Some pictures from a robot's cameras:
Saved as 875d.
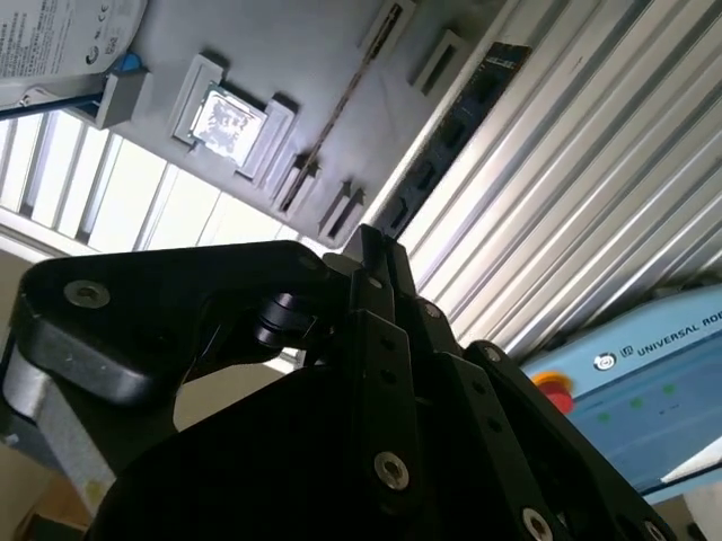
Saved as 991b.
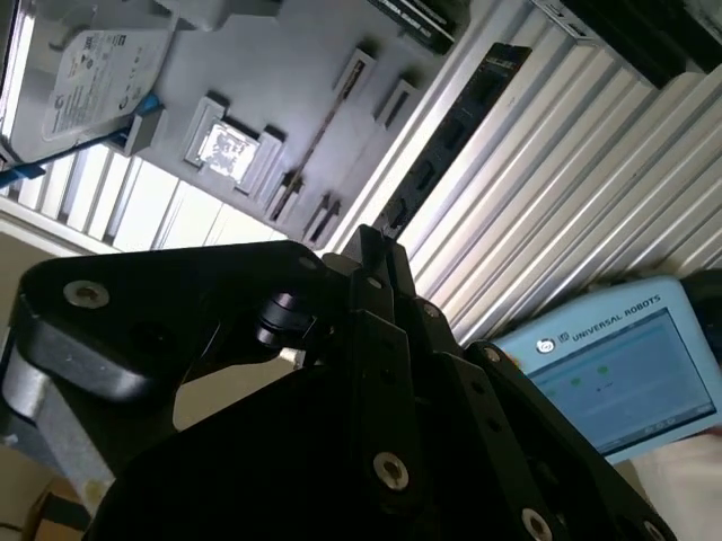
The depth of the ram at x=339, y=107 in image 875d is 27.7 centimeters.
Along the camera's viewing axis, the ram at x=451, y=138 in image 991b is 14.8 centimeters out.
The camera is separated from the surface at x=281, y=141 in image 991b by 33.5 centimeters.
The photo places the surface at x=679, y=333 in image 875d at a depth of 33.2 centimeters.
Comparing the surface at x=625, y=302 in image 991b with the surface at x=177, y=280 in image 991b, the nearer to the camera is the surface at x=177, y=280 in image 991b.
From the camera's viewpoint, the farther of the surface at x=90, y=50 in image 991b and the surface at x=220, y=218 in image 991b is the surface at x=220, y=218 in image 991b.
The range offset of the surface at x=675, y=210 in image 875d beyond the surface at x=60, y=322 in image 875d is 25.4 centimeters.
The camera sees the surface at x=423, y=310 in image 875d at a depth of 11.5 centimeters.
